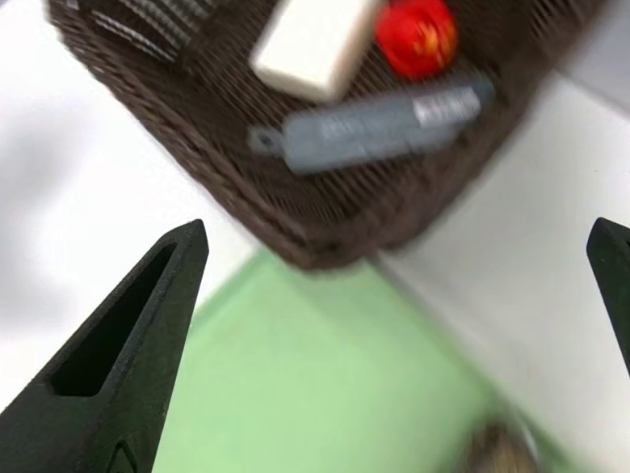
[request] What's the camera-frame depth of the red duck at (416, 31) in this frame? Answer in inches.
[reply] 12.3 in
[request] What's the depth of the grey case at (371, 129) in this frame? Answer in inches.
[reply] 12.0 in
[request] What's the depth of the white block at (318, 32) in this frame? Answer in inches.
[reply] 13.1 in
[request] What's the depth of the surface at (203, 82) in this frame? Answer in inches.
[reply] 15.2 in
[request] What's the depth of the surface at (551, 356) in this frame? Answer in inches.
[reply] 10.2 in
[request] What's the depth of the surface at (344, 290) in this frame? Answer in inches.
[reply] 12.1 in
